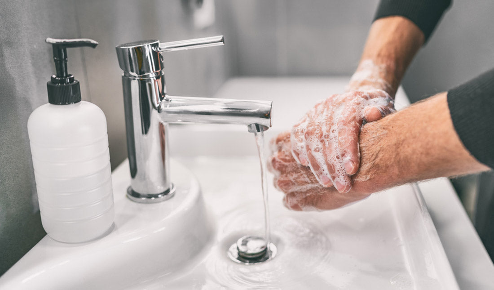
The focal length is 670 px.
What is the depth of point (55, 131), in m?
0.571
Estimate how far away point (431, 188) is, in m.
0.791
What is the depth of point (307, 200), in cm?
72.4
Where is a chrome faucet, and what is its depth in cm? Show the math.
Location: (169, 110)
Opposite edges: (139, 201), (193, 39)
Span in pixels = √((193 - 139)² + (201 - 39)²) = 171 px
Real span ≈ 16.6 cm
Depth = focal length · real span / span in pixels = 670 · 16.6 / 171 = 65.0 cm
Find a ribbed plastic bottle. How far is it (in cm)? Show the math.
Location: (70, 157)
Opposite edges: (60, 39), (79, 241)
Span in pixels = √((79 - 60)² + (241 - 39)²) = 203 px
Real span ≈ 17.8 cm
Depth = focal length · real span / span in pixels = 670 · 17.8 / 203 = 58.7 cm
